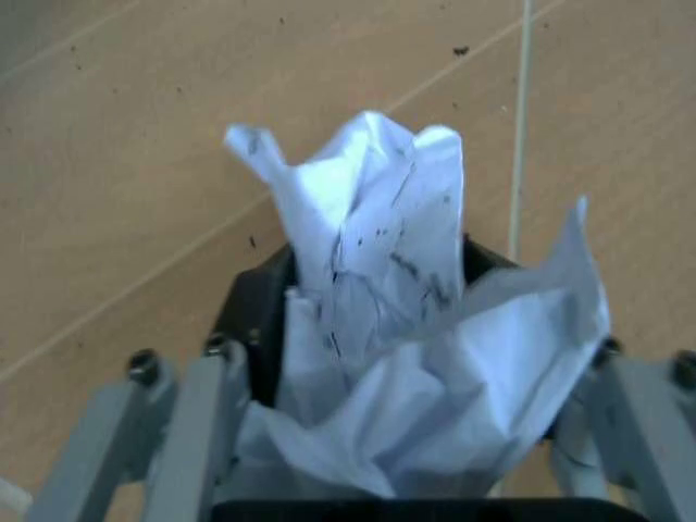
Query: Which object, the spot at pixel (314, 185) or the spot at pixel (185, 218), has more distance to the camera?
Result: The spot at pixel (185, 218)
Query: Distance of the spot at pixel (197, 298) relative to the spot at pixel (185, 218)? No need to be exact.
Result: Approx. 0.03 meters
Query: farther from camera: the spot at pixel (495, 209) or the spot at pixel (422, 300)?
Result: The spot at pixel (495, 209)
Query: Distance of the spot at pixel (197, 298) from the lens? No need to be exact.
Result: Approx. 0.14 meters
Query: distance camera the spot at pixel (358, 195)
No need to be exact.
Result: Approx. 0.13 meters
